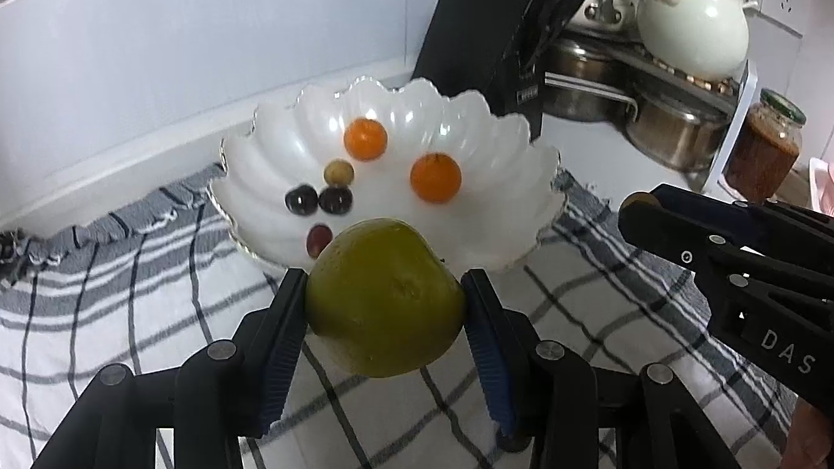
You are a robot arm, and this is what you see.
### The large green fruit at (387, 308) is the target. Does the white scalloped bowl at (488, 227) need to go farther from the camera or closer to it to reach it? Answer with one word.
closer

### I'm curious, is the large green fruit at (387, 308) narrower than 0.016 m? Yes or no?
no

